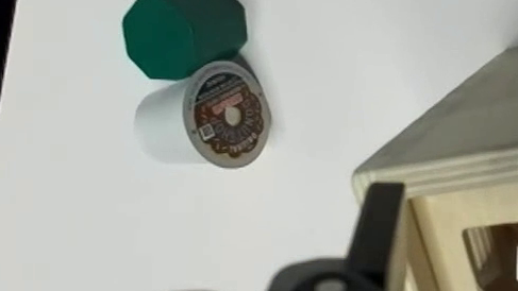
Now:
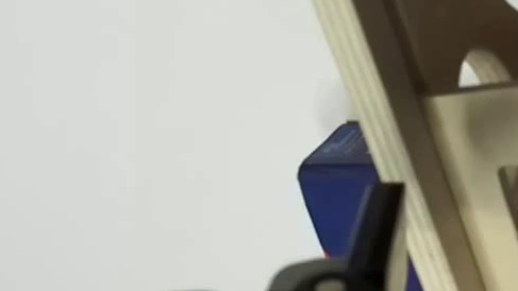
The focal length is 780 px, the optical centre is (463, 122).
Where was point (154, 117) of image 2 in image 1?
out of view
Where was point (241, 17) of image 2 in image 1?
[264, 243]
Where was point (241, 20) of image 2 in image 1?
[264, 246]
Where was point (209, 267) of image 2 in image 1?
out of view
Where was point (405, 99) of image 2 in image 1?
out of view
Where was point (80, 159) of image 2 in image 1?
out of view
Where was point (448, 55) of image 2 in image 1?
out of view
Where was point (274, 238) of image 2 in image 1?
out of view
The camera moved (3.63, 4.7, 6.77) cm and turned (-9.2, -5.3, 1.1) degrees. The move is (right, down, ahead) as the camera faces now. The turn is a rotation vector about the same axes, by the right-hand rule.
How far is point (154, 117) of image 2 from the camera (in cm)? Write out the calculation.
In image 1: out of view, so can't triangulate
Depth by eye ≈ 41.9 cm
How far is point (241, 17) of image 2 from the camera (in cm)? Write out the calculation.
In image 1: (264, 243)
Lens distortion: small
Without the rotation = (264, 243) rotated by (9.2, 5.3, -1.1) degrees = (342, 119)
Parallax in y = 119 - 17 = 102 px
Pixels from centre = 119 - 122 = -3 px
Depth = (focal length · move down - pixels from centre · move ahead) / parallax = (780 · 4.7 - (-3) · 6.77) / 102 = (3666 - (-20.31)) / 102 = 3686.31 / 102 = 36.1 cm
